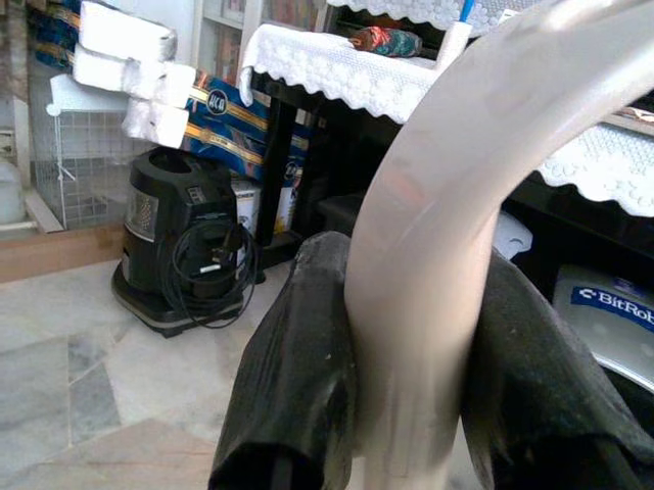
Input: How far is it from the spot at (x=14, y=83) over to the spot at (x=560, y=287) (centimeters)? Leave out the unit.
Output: 139.3
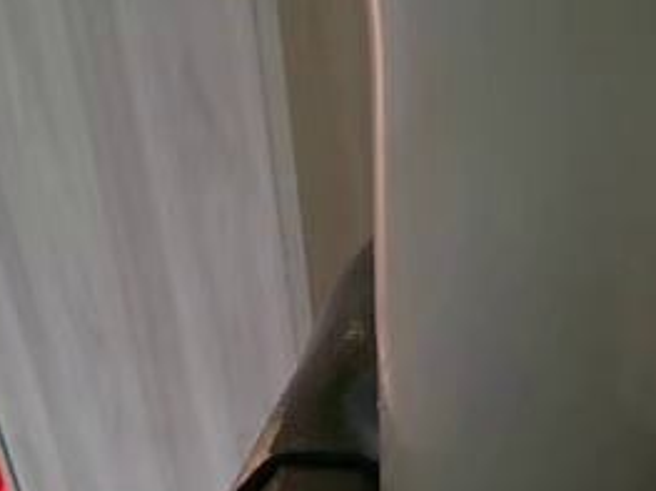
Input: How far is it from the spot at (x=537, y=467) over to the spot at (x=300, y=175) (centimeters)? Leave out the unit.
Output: 49.5
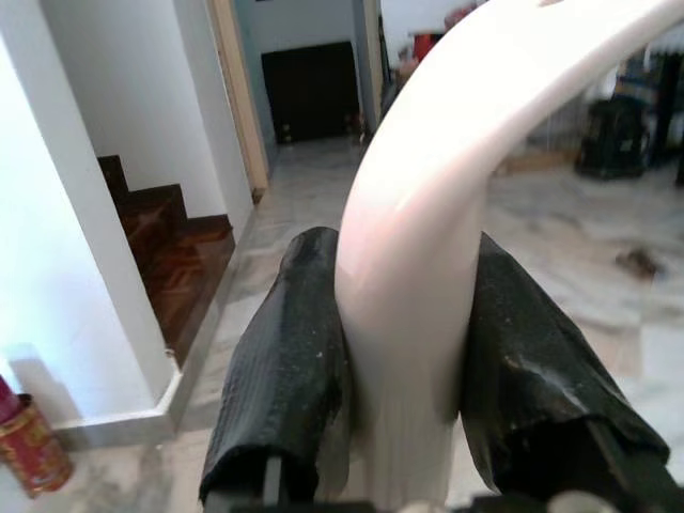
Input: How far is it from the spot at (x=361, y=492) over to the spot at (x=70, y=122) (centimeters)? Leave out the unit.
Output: 99.2
